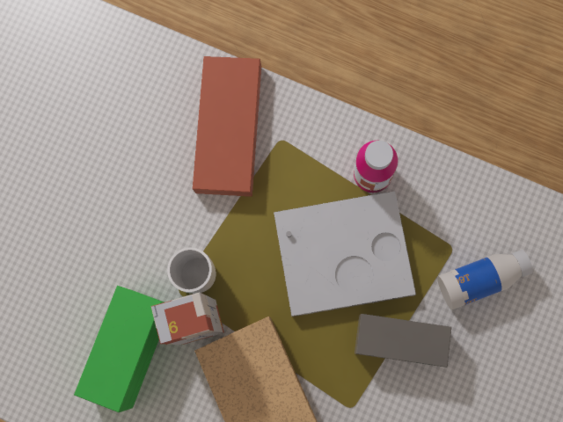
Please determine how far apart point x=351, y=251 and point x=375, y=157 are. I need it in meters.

0.126

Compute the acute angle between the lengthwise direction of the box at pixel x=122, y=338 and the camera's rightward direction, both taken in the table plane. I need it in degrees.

70

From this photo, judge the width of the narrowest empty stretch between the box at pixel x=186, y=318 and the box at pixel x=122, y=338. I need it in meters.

0.004

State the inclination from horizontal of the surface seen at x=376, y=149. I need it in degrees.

0

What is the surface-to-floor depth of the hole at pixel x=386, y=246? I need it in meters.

0.005

